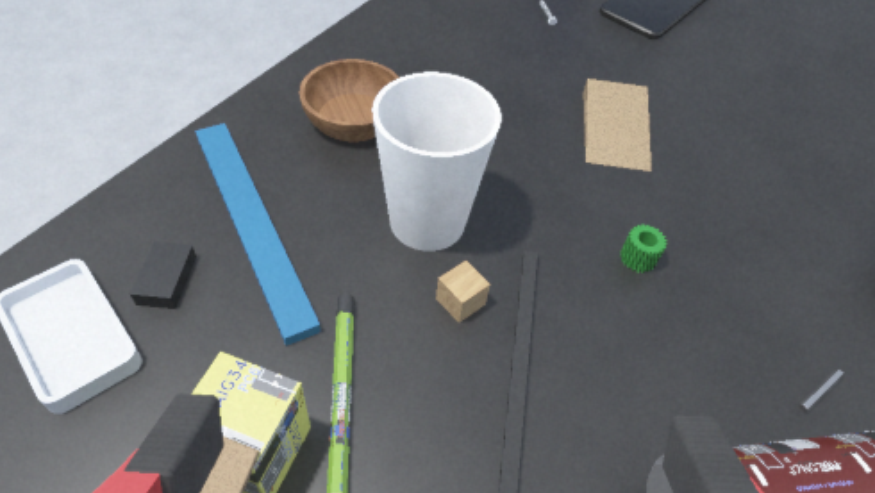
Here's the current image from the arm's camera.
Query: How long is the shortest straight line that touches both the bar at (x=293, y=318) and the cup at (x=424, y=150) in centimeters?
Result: 7
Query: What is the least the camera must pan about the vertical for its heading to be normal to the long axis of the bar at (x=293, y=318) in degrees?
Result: 62
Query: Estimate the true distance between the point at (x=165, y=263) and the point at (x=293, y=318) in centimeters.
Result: 9
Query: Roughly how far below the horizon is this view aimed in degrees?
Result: 52
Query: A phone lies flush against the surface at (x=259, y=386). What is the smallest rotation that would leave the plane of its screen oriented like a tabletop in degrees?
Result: 0
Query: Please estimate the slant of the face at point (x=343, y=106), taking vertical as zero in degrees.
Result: 90
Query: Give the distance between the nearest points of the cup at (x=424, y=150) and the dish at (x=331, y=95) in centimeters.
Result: 5
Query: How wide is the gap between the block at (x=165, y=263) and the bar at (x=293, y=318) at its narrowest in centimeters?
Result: 3
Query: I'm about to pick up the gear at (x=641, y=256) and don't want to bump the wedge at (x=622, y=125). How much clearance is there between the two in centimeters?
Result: 8
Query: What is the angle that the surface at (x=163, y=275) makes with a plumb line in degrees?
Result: 90
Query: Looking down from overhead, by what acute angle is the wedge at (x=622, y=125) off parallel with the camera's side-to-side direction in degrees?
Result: 83
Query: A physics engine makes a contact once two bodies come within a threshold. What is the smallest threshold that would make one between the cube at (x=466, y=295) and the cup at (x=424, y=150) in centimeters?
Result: 3
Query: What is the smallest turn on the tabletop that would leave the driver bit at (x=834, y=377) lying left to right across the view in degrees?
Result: 36
